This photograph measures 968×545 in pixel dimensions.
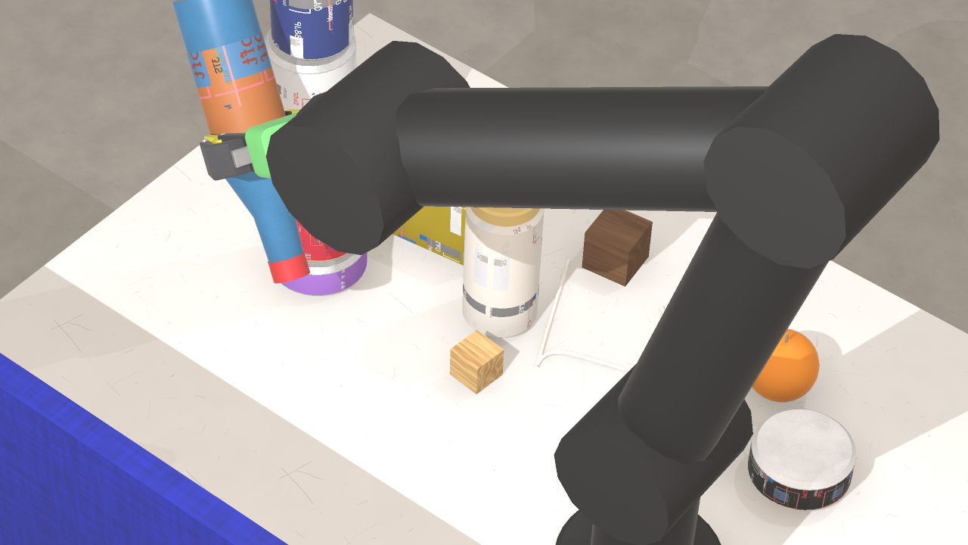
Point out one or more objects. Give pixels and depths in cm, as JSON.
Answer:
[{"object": "block", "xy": [617, 245], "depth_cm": 208.2}, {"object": "bottle", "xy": [241, 107], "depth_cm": 183.1}]

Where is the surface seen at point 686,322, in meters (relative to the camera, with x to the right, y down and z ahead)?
(0.134, 0.033, 1.596)

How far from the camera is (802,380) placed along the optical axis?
198.5 centimetres

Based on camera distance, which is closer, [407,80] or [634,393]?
[407,80]

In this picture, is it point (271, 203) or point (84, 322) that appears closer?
point (271, 203)

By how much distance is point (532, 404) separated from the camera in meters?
2.011

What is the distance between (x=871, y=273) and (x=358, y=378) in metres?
1.314

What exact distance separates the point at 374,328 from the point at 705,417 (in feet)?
1.569

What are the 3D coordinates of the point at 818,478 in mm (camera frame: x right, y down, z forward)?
(267, 165, 1919)

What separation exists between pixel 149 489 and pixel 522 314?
663 millimetres

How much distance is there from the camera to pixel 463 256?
211.1cm

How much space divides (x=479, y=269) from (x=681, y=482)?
14.24 inches

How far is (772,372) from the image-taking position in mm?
1982

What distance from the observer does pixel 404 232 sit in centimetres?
213.3

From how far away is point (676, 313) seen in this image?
1.609m

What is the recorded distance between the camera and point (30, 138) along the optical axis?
3.312 metres

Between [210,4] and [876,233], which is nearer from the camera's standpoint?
[210,4]

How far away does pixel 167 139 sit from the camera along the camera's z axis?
3320 mm
